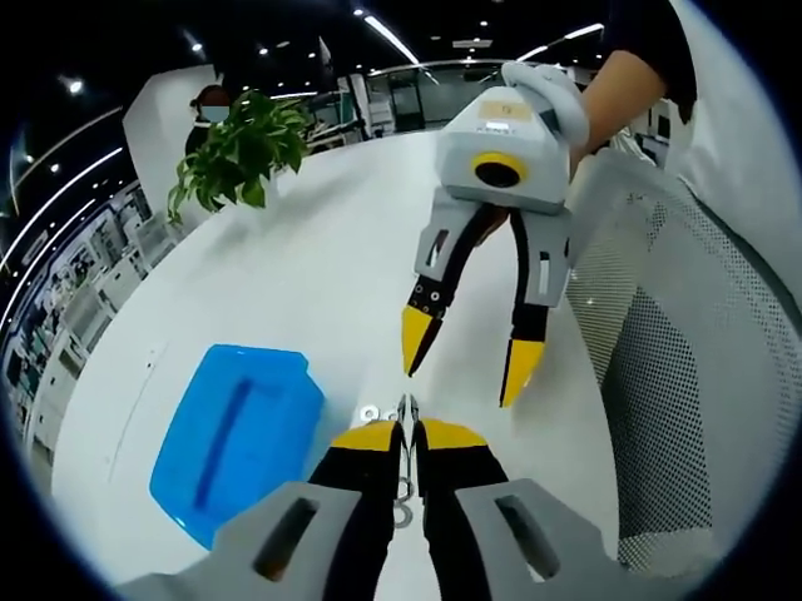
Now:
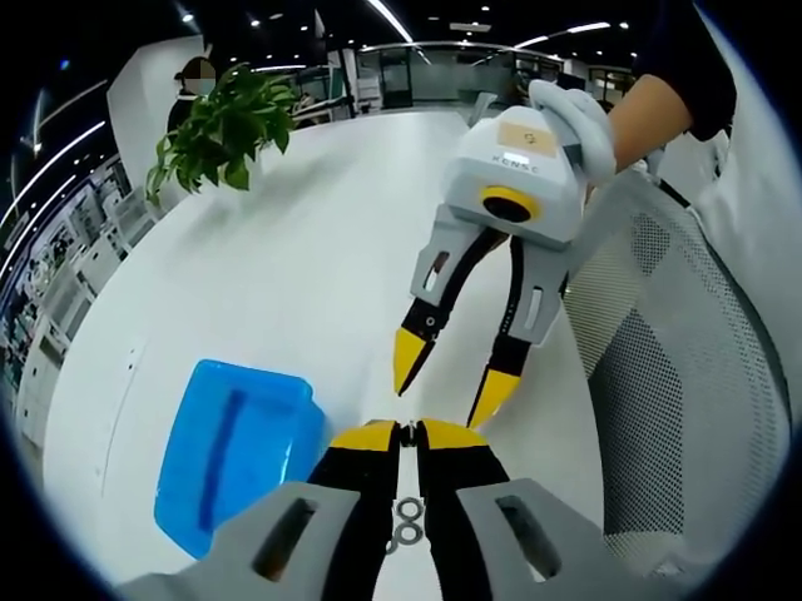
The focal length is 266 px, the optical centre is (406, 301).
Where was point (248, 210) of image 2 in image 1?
[266, 229]
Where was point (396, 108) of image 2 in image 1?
[409, 130]
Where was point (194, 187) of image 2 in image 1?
[214, 206]
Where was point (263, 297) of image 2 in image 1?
[277, 300]
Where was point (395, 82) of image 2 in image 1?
[406, 104]
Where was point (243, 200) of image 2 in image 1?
[261, 220]
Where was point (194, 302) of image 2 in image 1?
[213, 308]
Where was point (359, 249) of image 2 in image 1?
[367, 255]
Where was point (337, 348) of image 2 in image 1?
[342, 340]
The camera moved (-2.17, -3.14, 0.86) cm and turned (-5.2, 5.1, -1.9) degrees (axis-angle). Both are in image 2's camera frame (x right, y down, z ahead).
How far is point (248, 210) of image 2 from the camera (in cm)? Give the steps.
In image 1: (266, 229)
Lens distortion: too large to triangulate
Depth by eye ≈ 49.6 cm
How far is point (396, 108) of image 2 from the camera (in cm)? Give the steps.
In image 1: (409, 130)
Lens distortion: too large to triangulate
Depth by eye ≈ 457.9 cm
